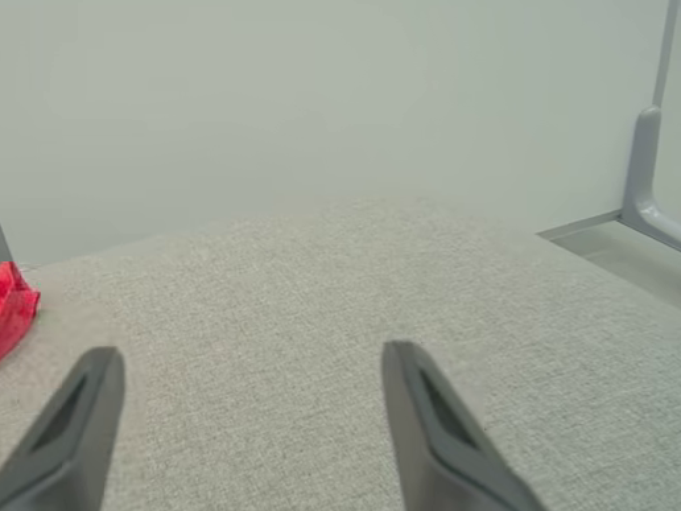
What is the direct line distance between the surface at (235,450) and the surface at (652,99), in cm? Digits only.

101.3

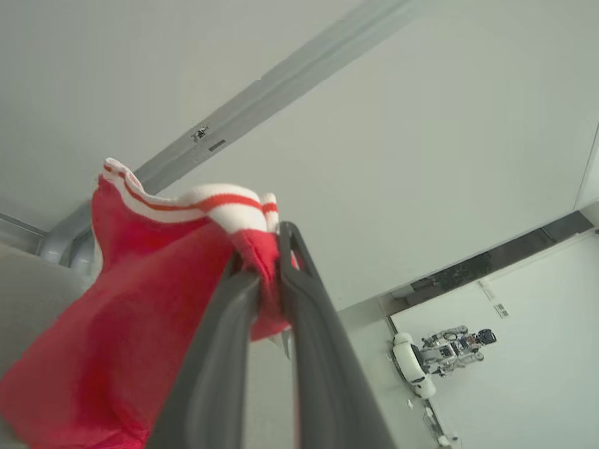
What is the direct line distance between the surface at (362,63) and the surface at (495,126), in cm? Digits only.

37.5

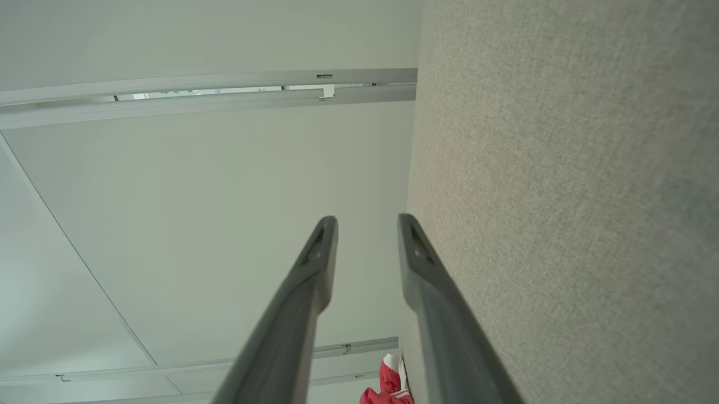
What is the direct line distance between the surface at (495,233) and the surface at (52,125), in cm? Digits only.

95.3

